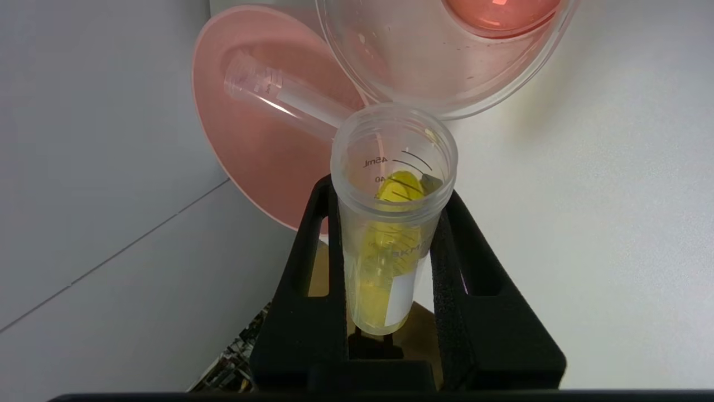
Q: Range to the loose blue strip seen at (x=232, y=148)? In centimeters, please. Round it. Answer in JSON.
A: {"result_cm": null}
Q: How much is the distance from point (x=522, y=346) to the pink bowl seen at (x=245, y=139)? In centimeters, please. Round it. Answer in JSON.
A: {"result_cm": 25}
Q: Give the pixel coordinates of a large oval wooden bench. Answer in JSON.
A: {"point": null}
